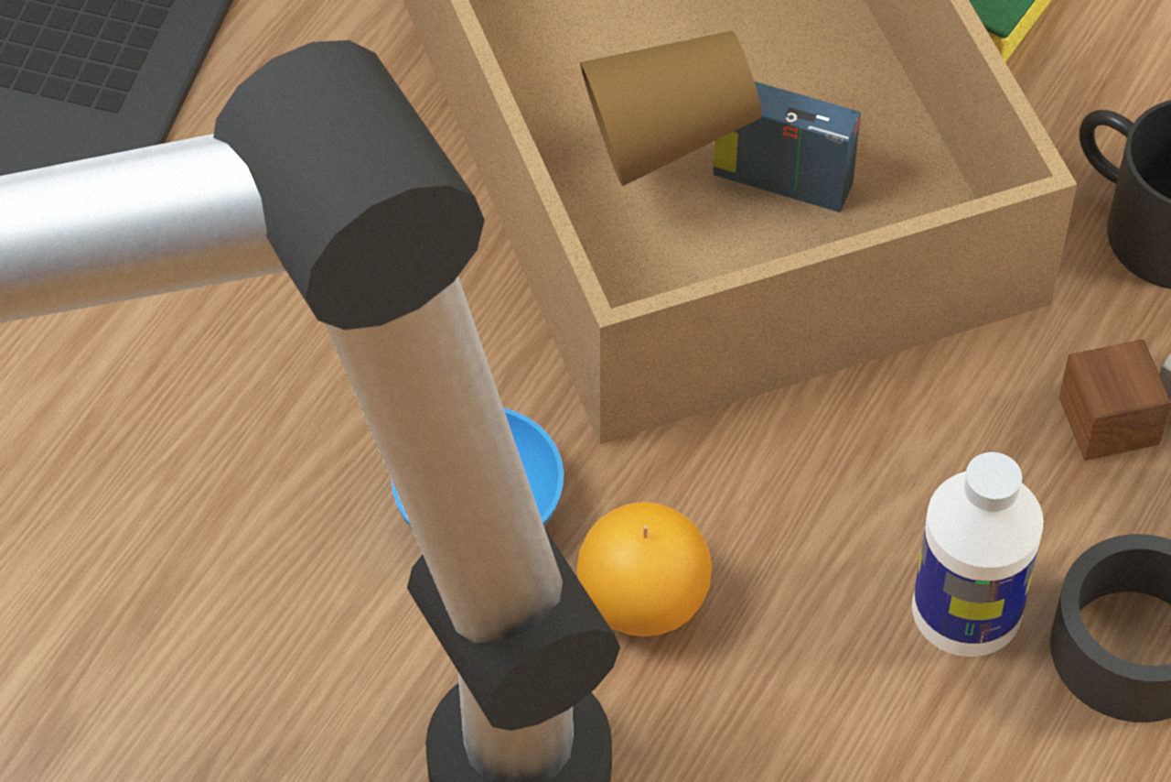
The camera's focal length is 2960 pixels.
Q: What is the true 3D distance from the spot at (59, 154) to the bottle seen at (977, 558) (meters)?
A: Looks like 0.67 metres.
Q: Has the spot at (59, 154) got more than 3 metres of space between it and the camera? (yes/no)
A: No.
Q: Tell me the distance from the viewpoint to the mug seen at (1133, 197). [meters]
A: The mug seen at (1133, 197) sits about 1.82 metres away.
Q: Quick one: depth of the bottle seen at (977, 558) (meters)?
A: Depth: 1.62 metres.
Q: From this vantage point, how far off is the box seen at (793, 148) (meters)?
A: Around 1.85 metres.
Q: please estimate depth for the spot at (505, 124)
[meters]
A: 1.78 metres, roughly.
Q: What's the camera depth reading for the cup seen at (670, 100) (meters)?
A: About 1.78 metres from the camera.
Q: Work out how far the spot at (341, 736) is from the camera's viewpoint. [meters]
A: It's 1.68 metres away.
